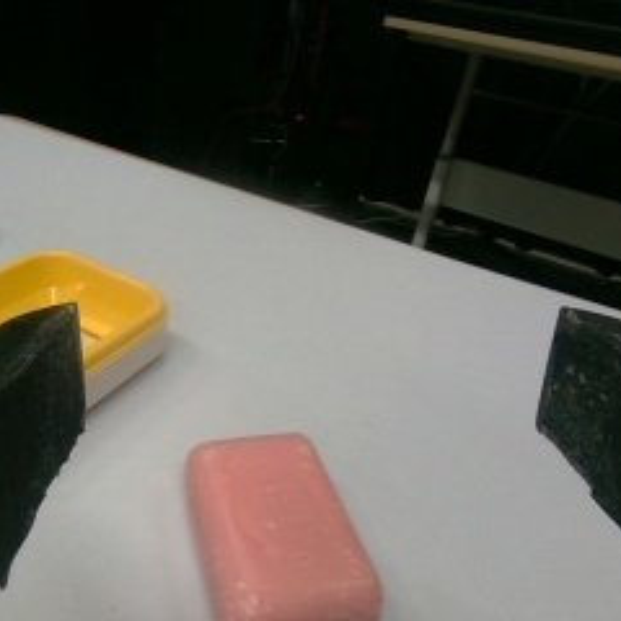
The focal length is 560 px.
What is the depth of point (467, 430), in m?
0.290
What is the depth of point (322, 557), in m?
0.182
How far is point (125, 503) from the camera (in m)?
0.227
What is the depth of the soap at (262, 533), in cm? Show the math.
Physical size ≈ 5.4 cm
Opposite edges: (196, 541), (351, 524)
Size in the image = sqrt((351 - 196)^2 + (541 - 524)^2) = 156 px
Depth = focal length * physical size / size in the image = 560 * 5.4 / 156 = 19.4 cm
